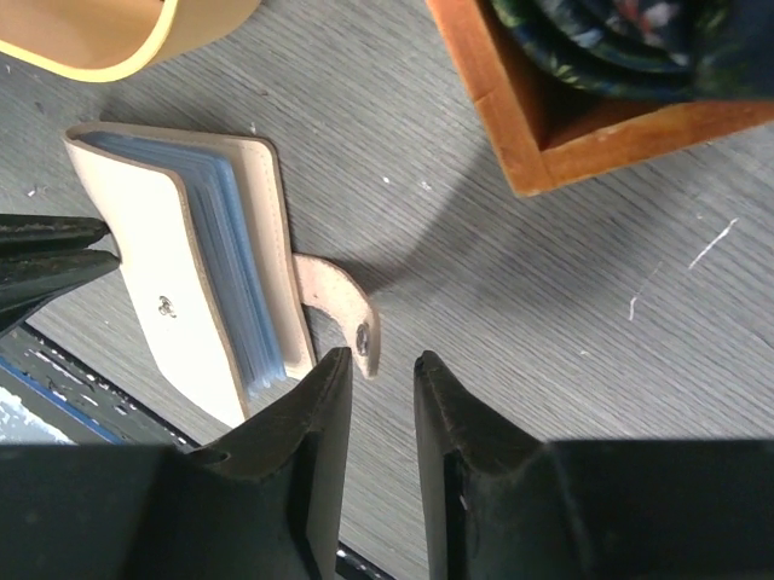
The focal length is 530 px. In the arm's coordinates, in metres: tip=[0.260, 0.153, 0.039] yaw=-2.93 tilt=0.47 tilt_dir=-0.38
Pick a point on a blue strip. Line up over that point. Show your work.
Blue strip: at (21, 375)
Spot straight below the gripper: (417, 300)
Gap right in the image ≈ -0.282 m
Gap up in the image ≈ -0.146 m
Image right, in the arm's axes = (cos(yaw), sin(yaw)) = (cos(-2.93), sin(-2.93)) = (-0.978, -0.210)
Image up, in the arm's axes = (-sin(yaw), cos(yaw)) = (0.210, -0.978)
Move = gap right · image right + gap up · image up = -0.282 · (-0.978, -0.210) + (-0.146) · (0.210, -0.978) = (0.245, 0.202) m
Goal = tip + move = (0.260, 0.153) + (0.245, 0.202) = (0.505, 0.355) m
Length of the move = √(0.245² + 0.202²) = 0.318 m
Already lined up (within 0.02 m)? 0.318 ≥ 0.02, so no
